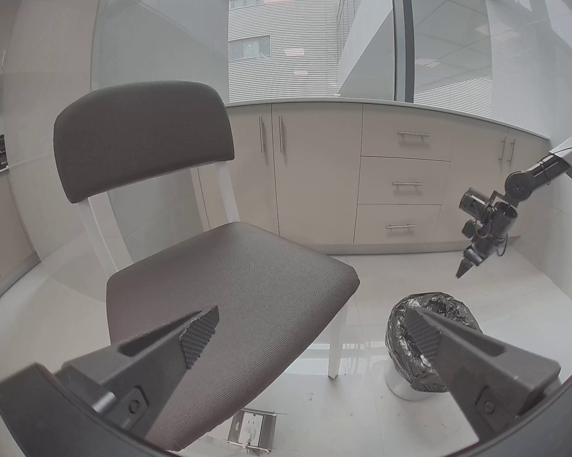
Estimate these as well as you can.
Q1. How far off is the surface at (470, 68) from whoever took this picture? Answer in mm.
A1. 758 millimetres.

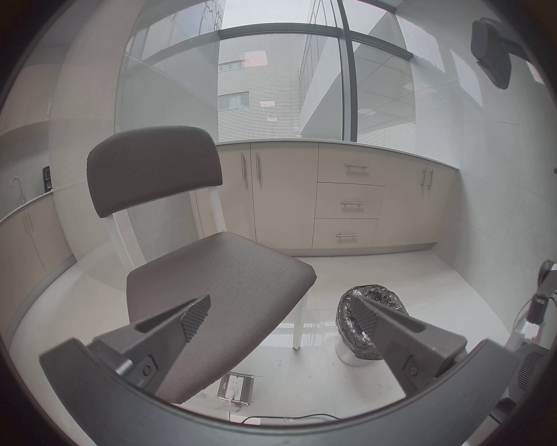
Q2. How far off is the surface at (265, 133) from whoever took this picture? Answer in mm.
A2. 1187 millimetres.

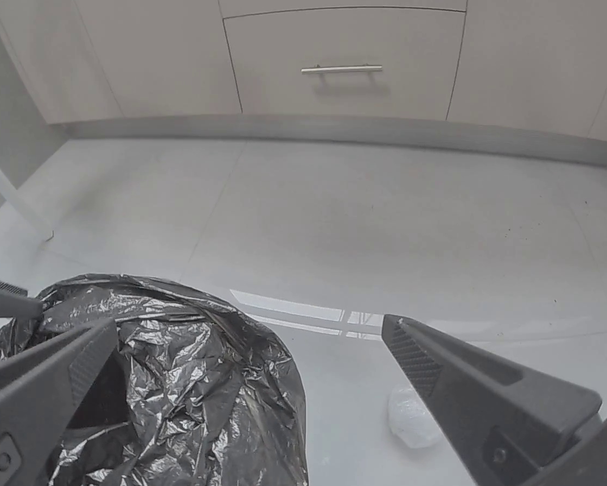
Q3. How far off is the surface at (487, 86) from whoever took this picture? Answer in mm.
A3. 459 millimetres.

